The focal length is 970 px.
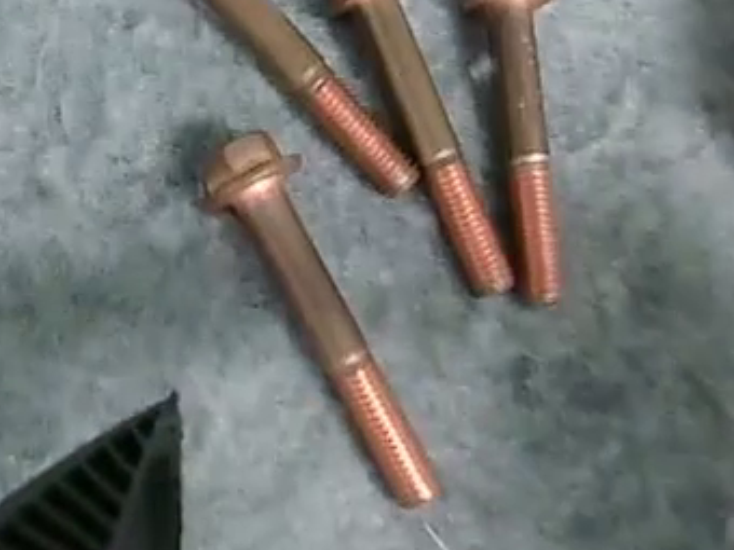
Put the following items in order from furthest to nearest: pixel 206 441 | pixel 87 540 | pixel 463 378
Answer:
pixel 463 378 > pixel 206 441 > pixel 87 540

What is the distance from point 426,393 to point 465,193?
0.041 m

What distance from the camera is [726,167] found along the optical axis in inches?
9.06

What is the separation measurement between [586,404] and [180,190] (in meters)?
0.091

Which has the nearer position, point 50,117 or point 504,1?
point 50,117

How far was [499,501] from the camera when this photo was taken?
7.47 inches

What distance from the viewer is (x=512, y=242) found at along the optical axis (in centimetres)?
20.6

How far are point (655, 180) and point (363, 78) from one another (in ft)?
0.225

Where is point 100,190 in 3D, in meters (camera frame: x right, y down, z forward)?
(-0.050, -0.016, 0.178)

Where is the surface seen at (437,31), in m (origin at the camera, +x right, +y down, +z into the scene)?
(0.015, -0.053, 0.214)

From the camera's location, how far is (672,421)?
207 mm

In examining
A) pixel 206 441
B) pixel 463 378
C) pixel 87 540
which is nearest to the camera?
pixel 87 540

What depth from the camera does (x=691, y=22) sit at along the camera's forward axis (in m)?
0.239

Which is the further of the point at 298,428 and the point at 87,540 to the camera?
the point at 298,428

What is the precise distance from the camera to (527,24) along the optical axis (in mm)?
211

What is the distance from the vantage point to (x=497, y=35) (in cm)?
21.2

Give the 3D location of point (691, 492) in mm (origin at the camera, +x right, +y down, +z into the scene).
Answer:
(64, 43, 204)

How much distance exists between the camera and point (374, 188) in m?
0.198

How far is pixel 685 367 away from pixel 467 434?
52mm

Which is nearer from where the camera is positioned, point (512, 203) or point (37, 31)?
point (37, 31)

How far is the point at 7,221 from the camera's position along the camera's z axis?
0.558ft

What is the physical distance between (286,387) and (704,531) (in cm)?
8.9

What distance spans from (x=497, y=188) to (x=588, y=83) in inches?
1.42
